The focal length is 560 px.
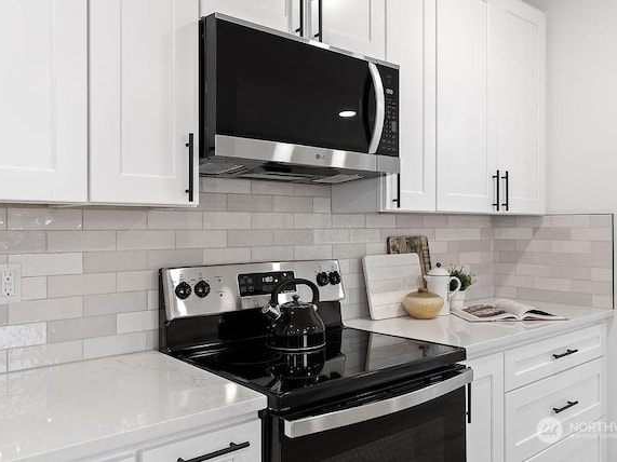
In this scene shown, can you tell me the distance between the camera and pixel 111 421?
115 centimetres

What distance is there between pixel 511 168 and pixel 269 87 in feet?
4.82

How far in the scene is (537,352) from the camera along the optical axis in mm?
2190

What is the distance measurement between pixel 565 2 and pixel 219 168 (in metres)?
2.12

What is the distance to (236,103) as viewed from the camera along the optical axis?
1.59 m

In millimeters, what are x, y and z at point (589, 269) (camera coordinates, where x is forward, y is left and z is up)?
(2709, -1368, -187)

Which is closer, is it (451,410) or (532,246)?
(451,410)

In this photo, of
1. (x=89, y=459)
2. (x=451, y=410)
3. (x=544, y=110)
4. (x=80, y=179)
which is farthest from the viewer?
(x=544, y=110)

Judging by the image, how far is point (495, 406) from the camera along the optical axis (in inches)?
79.2

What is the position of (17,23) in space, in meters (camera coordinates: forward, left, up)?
(1.28, 0.65, 0.47)

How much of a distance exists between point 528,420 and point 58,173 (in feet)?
6.16

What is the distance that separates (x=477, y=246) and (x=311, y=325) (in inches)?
60.5

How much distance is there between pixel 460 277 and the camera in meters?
2.61

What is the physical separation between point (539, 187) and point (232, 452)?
7.14ft

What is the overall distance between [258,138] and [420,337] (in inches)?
36.5

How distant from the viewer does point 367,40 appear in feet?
6.60

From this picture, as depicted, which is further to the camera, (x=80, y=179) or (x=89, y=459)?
(x=80, y=179)

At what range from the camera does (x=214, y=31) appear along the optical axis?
1553 millimetres

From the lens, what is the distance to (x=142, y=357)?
5.56 ft

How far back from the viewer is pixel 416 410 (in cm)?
160

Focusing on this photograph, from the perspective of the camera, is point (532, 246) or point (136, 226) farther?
point (532, 246)

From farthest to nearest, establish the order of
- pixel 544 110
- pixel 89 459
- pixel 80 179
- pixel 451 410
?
pixel 544 110
pixel 451 410
pixel 80 179
pixel 89 459

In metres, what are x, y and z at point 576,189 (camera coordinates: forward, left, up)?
(2.77, -1.33, 0.21)
